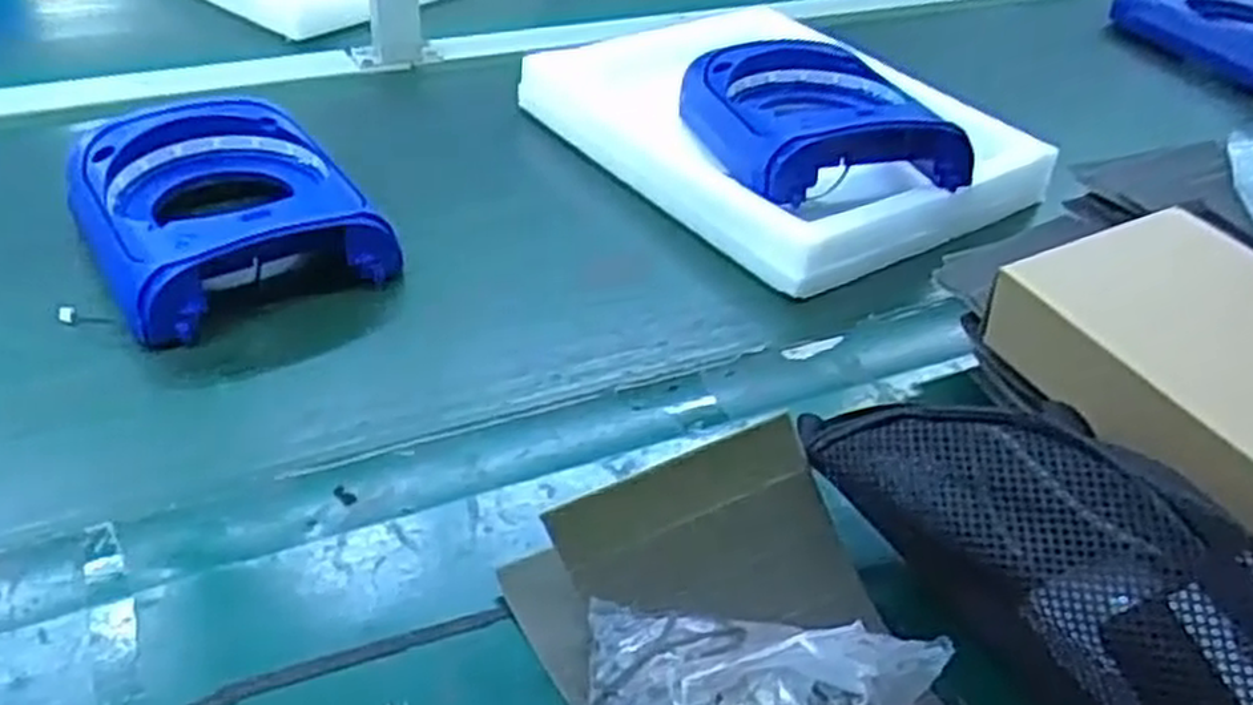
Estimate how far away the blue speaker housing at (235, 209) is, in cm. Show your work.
Edge pixels: (88, 251), (344, 171)
Real size: about 18.6 cm
Size in pixels = sqrt((344 - 88)^2 + (251 - 171)^2) = 268 px
Focal length: about 1020 px
Distance from the camera = focal length * real size / size in pixels = 1020 * 18.6 / 268 = 70.8 cm
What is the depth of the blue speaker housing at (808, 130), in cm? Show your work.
Edge pixels: (709, 153), (959, 126)
Real size: about 19.6 cm
Size in pixels = sqrt((959 - 709)^2 + (153 - 126)^2) = 251 px
Distance from the camera = focal length * real size / size in pixels = 1020 * 19.6 / 251 = 79.6 cm
